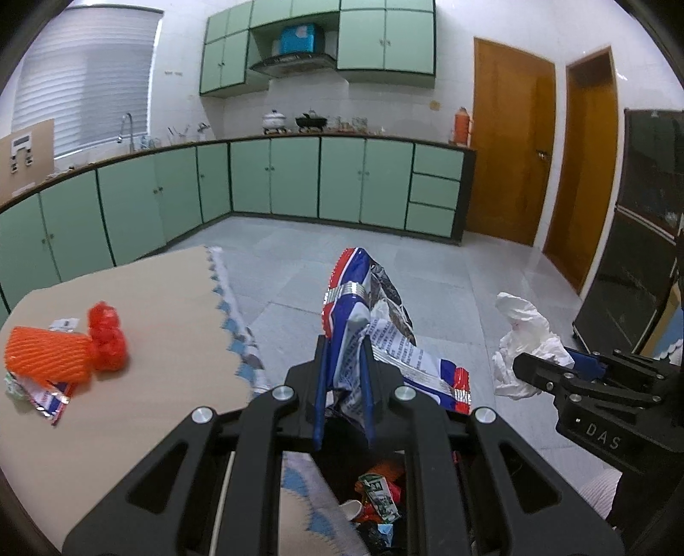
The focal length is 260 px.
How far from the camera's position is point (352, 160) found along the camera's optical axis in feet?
6.170

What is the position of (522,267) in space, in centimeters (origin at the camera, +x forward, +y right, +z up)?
(171.0, 138.3, 10.6)

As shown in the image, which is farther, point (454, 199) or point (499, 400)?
point (454, 199)

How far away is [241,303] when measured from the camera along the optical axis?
1184 mm

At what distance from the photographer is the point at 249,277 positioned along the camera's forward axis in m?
1.398

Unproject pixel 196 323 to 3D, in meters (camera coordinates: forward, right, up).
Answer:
(0.258, -0.165, -0.048)

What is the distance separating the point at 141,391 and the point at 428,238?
2068 millimetres

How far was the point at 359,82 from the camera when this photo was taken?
6.420 feet

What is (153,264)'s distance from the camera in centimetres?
37.6

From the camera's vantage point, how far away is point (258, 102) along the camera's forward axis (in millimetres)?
2300

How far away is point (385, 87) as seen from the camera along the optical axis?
6.409ft

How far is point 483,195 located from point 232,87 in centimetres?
271.0

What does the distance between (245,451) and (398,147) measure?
2016mm

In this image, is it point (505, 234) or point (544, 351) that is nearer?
point (544, 351)

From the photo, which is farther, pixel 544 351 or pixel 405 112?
pixel 405 112

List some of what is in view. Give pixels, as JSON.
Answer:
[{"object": "snack bag", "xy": [367, 326]}]

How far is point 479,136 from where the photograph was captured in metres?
1.926

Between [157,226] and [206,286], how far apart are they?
1.721m
